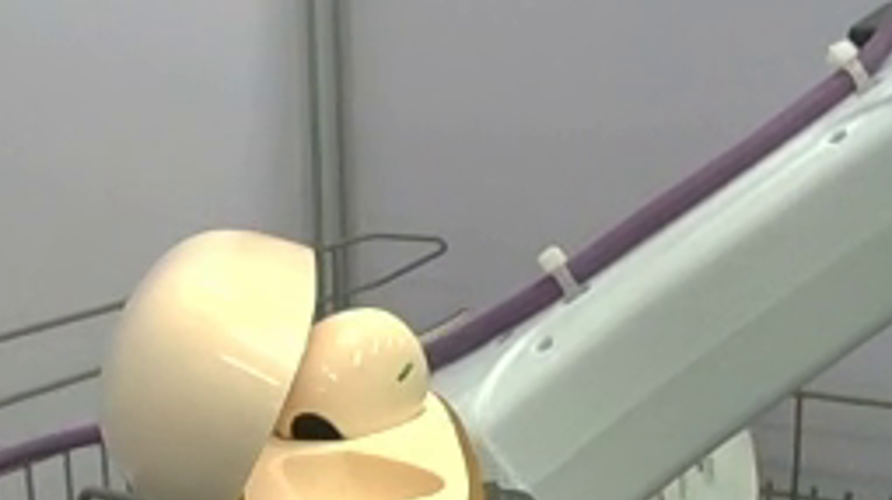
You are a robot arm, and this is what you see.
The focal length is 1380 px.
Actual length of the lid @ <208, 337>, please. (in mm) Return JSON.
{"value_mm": 24}

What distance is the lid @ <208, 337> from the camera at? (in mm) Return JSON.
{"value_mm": 108}

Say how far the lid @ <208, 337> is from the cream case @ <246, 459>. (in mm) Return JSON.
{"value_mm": 10}

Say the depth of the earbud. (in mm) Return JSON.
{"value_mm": 125}

